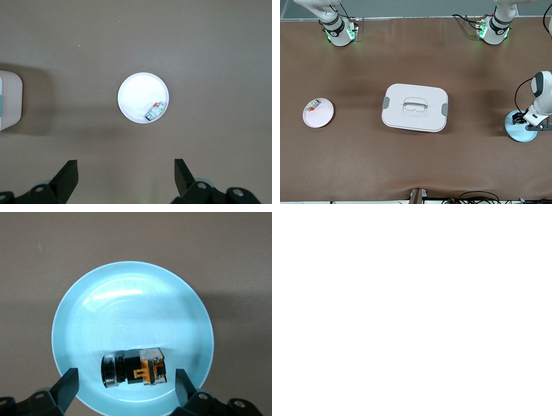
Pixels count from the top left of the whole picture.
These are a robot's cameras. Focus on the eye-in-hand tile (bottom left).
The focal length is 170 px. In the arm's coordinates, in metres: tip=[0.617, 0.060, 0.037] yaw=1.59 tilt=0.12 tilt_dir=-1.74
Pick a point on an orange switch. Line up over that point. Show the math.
Orange switch: pixel (134, 367)
Where the gripper would land: (128, 375)
Gap right in the picture ≈ 0.006 m
Gap up in the picture ≈ 0.008 m
Picture right, in the arm's axes = (cos(yaw), sin(yaw)) = (cos(1.59), sin(1.59)) = (-0.019, 1.000)
Picture up, in the arm's axes = (-sin(yaw), cos(yaw)) = (-1.000, -0.019)
Move = gap right × picture right + gap up × picture up = 0.006 × (-0.019, 1.000) + 0.008 × (-1.000, -0.019) = (-0.008, 0.006) m
Target = tip + move = (0.617, 0.060) + (-0.008, 0.006) = (0.609, 0.066) m
Length of the move = √((-0.008)² + 0.006²) = 0.010 m
Lined up before moving (within 0.02 m)? 0.010 < 0.02, so yes
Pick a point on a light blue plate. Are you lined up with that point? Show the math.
Light blue plate: pixel (128, 306)
Where the gripper would land: (128, 375)
Gap right in the picture ≈ -0.003 m
Gap up in the picture ≈ 0.071 m
Picture right, in the arm's axes = (cos(yaw), sin(yaw)) = (cos(1.59), sin(1.59)) = (-0.019, 1.000)
Picture up, in the arm's axes = (-sin(yaw), cos(yaw)) = (-1.000, -0.019)
Move = gap right × picture right + gap up × picture up = -0.003 × (-0.019, 1.000) + 0.071 × (-1.000, -0.019) = (-0.071, -0.004) m
Target = tip + move = (0.617, 0.060) + (-0.071, -0.004) = (0.546, 0.056) m
Length of the move = √((-0.071)² + (-0.004)²) = 0.071 m
Lined up (within 0.02 m)? 0.071 ≥ 0.02, so no
